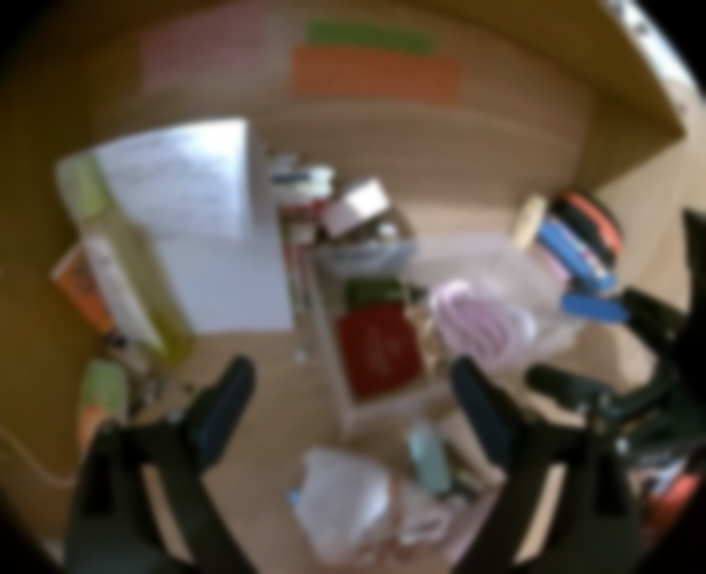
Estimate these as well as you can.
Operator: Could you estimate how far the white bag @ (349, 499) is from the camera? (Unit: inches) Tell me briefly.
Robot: 4.8 inches, roughly.
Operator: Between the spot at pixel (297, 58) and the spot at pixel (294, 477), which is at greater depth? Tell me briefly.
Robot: It's the spot at pixel (297, 58).
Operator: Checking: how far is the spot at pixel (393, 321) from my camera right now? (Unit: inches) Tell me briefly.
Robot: I'd estimate 9.9 inches.
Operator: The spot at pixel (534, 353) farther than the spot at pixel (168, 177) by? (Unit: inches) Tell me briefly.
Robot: The spot at pixel (534, 353) is 2.2 inches farther back.
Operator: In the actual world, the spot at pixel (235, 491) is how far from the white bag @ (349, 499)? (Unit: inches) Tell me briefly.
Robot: Roughly 3.9 inches.
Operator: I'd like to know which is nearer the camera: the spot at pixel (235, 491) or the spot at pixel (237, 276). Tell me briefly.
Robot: The spot at pixel (235, 491) sits closer.
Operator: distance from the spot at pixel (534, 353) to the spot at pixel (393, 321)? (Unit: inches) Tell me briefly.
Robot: Just about 5.2 inches.
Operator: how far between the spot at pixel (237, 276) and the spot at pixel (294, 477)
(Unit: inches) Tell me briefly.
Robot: They're about 6.9 inches apart.
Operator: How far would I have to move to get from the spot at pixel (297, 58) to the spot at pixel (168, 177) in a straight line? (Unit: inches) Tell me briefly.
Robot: roughly 8.0 inches
